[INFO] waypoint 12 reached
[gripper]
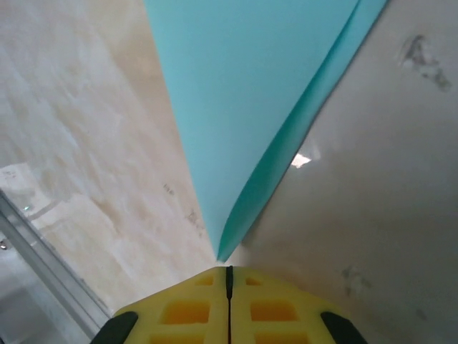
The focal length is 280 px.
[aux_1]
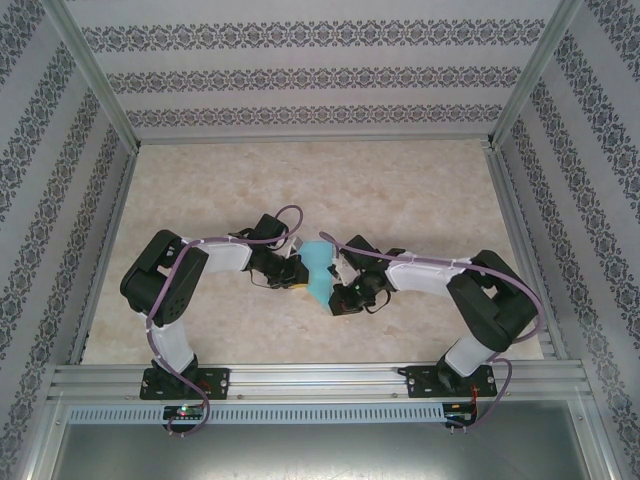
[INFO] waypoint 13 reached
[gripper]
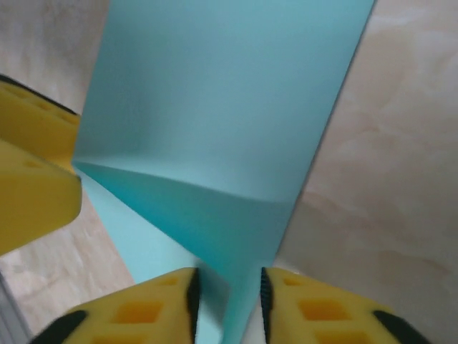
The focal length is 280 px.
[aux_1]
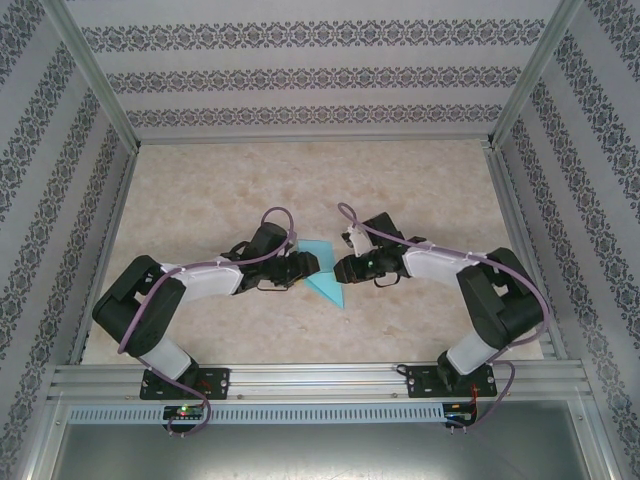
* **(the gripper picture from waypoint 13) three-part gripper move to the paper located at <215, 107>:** left: 0.6 centimeters, then up: 4.5 centimeters, then forward: 5.7 centimeters
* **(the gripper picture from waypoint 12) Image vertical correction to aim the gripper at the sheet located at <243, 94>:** up
